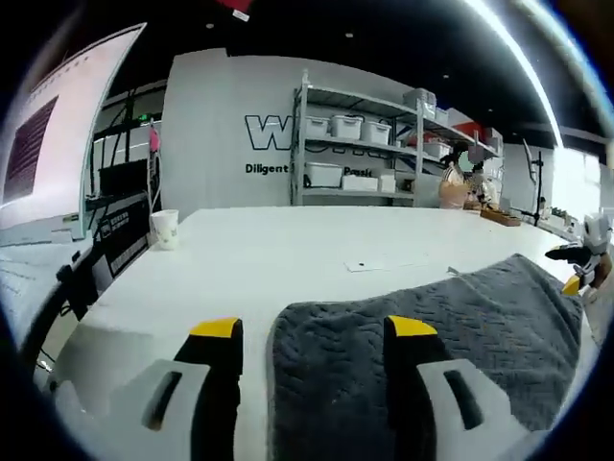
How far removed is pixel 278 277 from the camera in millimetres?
325

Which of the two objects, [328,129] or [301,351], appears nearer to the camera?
[301,351]

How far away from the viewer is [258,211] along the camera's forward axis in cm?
80.1

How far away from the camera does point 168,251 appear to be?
1.265 ft

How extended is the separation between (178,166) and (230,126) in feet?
2.65

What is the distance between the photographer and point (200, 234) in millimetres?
506

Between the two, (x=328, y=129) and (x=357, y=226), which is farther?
(x=328, y=129)

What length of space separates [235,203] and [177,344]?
96.46 inches

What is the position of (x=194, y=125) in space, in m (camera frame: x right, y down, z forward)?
(-1.419, -1.280, 1.933)

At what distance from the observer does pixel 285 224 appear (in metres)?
0.63

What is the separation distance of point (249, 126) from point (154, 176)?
131.8 centimetres

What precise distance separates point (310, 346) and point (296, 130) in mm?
2474

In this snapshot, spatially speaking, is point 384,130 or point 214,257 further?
point 384,130

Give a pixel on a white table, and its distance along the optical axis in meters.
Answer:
[288, 259], 0.389 meters

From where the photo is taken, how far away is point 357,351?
172 mm

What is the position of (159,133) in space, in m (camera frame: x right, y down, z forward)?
(-1.851, -1.193, 1.757)

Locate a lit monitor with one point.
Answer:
[53,134]

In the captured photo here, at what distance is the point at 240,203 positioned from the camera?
2.45 metres

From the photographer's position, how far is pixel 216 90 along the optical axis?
74.60 inches

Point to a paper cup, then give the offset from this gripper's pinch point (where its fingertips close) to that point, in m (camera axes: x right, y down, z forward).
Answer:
[164, 229], offset (-0.331, -0.054, 0.251)
